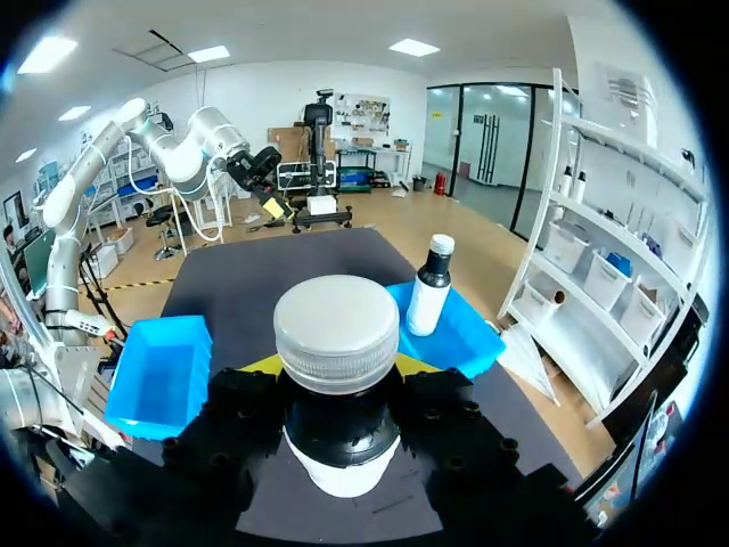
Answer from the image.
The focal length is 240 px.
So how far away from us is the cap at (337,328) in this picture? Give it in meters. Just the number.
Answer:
0.075
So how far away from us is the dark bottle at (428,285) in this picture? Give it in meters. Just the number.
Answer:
0.391
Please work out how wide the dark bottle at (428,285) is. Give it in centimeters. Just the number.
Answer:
6.3
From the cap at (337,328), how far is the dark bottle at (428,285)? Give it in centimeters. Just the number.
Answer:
34.4
